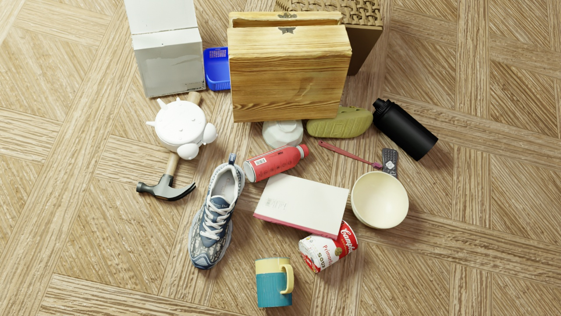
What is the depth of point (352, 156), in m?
1.111
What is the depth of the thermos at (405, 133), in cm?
113.9
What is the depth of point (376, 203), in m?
1.009
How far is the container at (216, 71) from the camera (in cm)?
112.4
